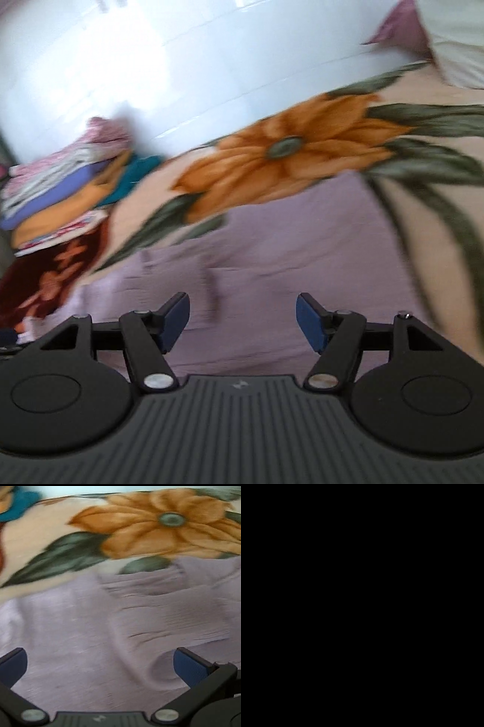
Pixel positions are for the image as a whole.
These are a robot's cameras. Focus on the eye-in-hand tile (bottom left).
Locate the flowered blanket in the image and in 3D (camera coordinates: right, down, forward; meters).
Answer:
(159, 525), at (0.100, -0.204, 0.548)

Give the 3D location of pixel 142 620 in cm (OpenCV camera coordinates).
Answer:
(2.7, 1.7, 27.9)

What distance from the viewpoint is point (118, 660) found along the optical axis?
0.24m

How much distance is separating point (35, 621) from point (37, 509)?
1.425ft

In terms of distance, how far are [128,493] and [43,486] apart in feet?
1.01

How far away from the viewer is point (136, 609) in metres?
0.29

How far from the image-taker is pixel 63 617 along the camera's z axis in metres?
0.29

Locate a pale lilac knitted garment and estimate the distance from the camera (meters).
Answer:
[128, 626], 0.272 meters

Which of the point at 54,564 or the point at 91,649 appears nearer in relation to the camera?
the point at 91,649

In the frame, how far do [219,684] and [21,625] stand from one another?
25.5 cm

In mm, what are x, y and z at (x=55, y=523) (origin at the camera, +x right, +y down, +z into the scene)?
(-165, -213, 539)

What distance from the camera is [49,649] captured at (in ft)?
0.82

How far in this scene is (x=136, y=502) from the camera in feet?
2.00

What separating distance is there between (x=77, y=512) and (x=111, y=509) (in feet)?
0.31

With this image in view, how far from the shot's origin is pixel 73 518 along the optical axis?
55.4 centimetres

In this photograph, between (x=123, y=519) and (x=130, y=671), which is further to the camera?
(x=123, y=519)

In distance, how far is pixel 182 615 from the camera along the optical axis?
0.28m

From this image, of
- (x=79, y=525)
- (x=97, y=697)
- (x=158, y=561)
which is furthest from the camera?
(x=79, y=525)

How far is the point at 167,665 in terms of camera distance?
9.07 inches
